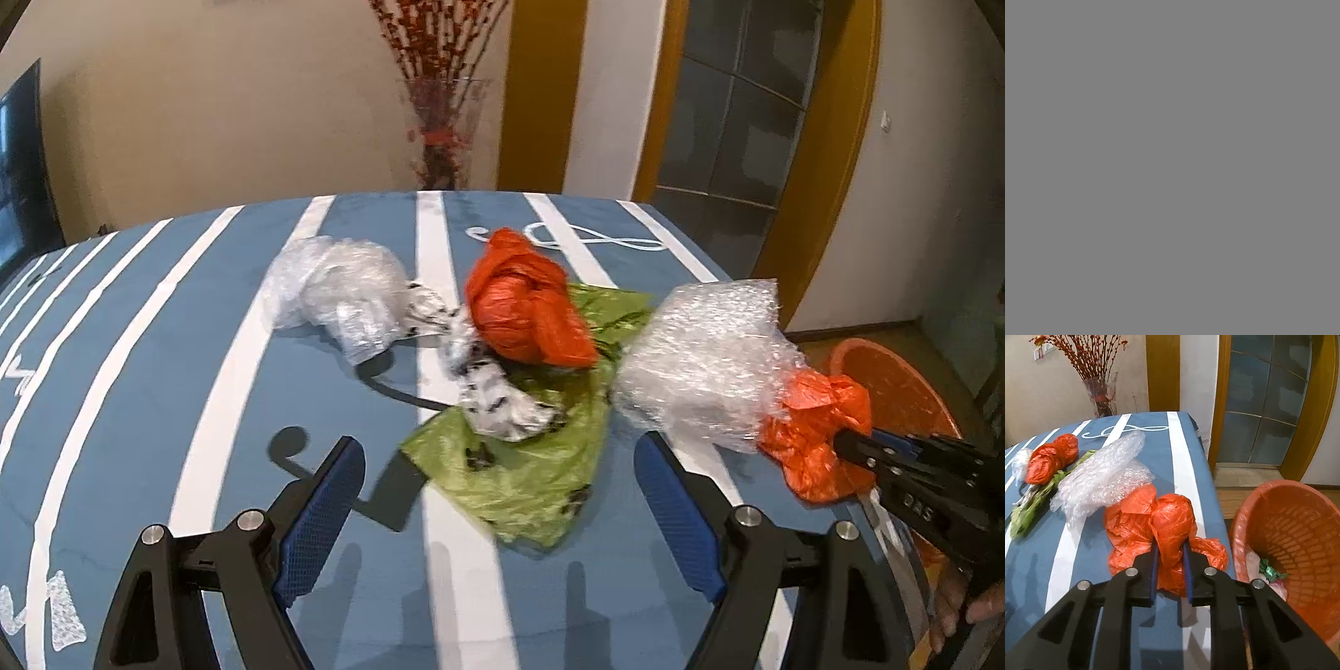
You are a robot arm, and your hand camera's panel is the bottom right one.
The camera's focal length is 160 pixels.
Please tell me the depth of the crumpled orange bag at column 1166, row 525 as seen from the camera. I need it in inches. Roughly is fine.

In this image, the depth of the crumpled orange bag at column 1166, row 525 is roughly 4 inches.

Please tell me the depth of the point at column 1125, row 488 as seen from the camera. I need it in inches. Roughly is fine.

In this image, the depth of the point at column 1125, row 488 is roughly 6 inches.

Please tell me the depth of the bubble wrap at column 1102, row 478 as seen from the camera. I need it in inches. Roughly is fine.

In this image, the depth of the bubble wrap at column 1102, row 478 is roughly 6 inches.

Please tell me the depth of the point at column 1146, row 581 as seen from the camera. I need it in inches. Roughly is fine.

In this image, the depth of the point at column 1146, row 581 is roughly 3 inches.

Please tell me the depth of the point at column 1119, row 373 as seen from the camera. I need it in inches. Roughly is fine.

In this image, the depth of the point at column 1119, row 373 is roughly 23 inches.

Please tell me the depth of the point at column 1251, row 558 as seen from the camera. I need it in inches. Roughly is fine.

In this image, the depth of the point at column 1251, row 558 is roughly 11 inches.

